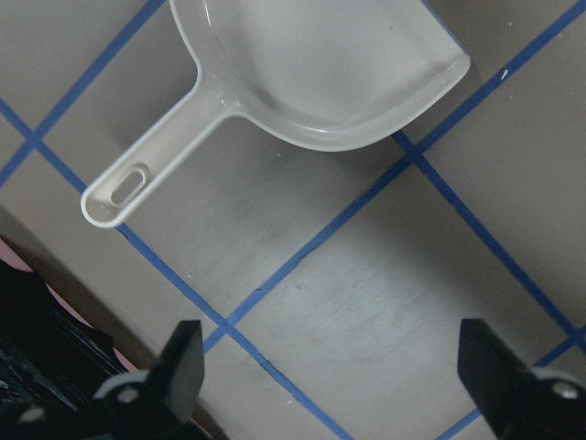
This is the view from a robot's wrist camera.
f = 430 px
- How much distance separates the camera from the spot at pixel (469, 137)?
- 14.5 in.
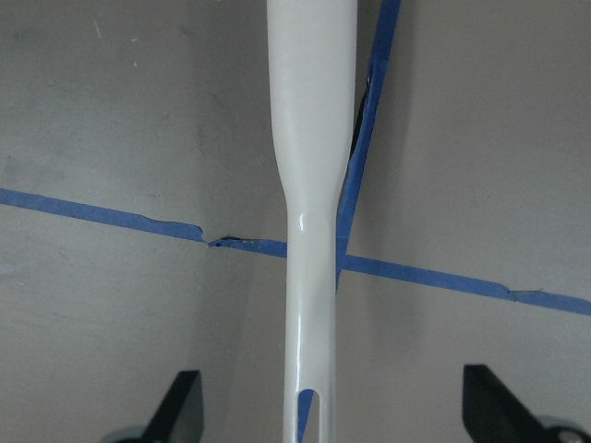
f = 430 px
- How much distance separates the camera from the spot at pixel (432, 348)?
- 10.9 in.
